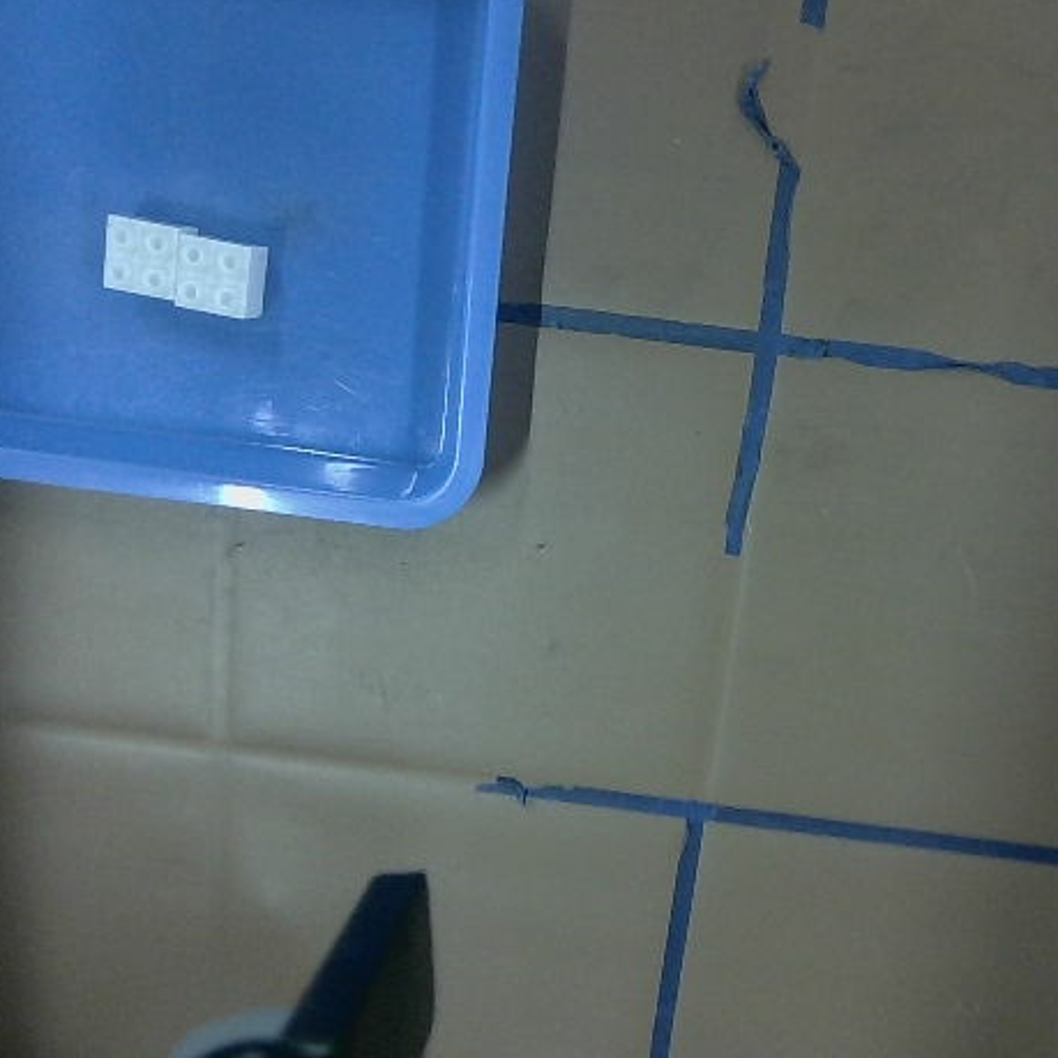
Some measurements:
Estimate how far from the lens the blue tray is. 47.3 cm
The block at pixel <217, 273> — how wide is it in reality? 3.8 cm
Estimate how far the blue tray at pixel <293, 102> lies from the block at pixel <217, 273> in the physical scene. 8.2 cm
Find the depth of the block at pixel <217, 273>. 47.3 cm
